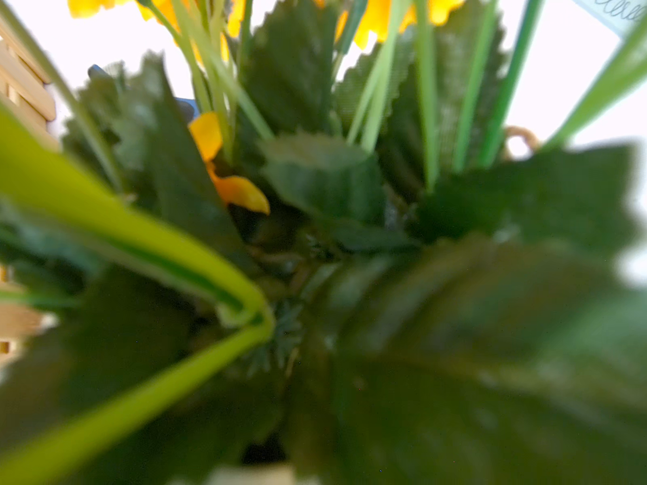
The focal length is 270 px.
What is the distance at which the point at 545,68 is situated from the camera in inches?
8.26

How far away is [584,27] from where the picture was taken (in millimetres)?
230

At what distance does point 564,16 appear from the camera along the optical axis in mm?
236

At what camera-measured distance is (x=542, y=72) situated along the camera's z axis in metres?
0.21

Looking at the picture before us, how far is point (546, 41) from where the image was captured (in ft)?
0.73
